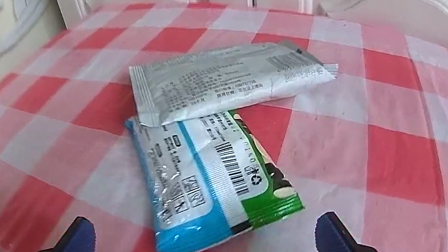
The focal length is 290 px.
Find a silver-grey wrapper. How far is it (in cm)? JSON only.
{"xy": [233, 82], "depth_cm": 19.4}
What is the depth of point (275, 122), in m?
0.203
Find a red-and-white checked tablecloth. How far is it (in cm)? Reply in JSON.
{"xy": [423, 161], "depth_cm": 15.8}
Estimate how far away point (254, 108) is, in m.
0.215
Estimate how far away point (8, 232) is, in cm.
16.5
